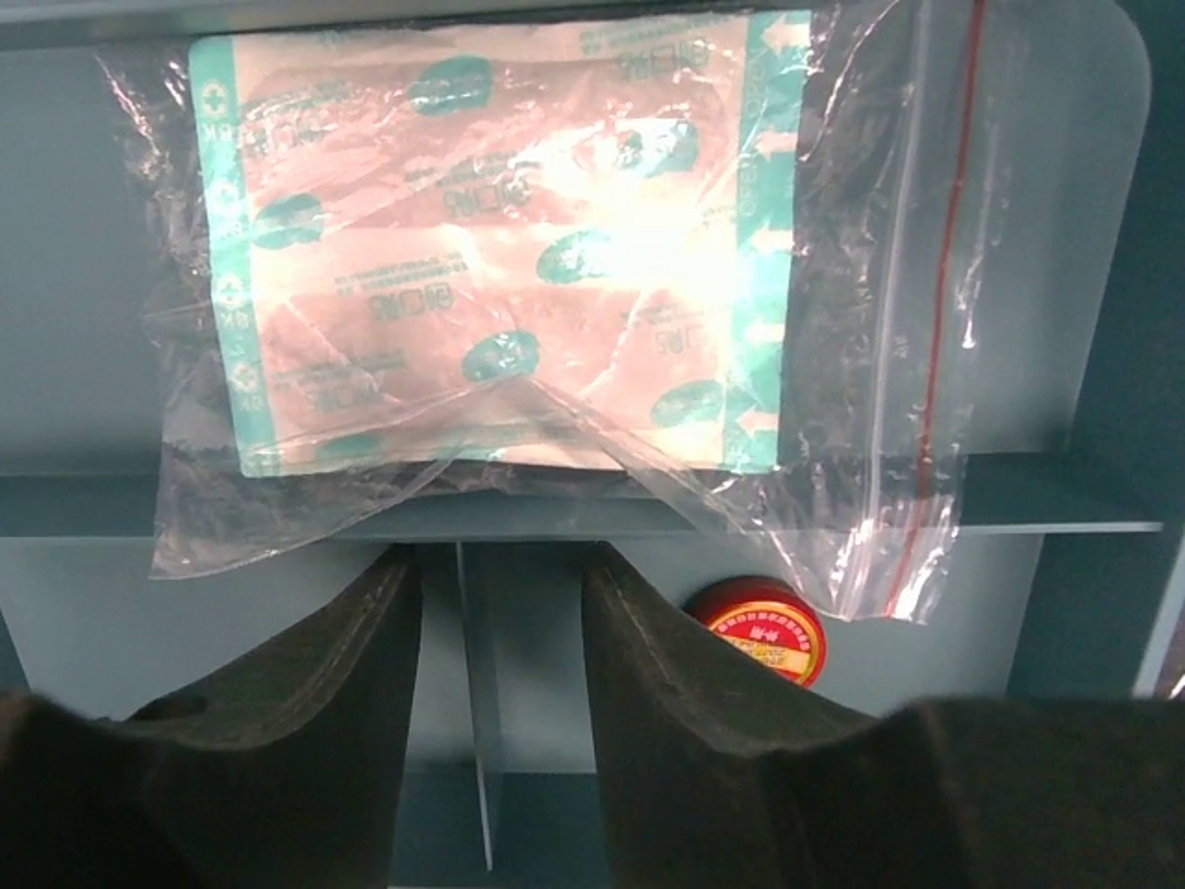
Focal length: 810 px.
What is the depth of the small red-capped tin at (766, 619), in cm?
15.5
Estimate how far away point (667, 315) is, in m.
0.123
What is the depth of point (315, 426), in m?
0.131
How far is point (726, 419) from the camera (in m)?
0.127
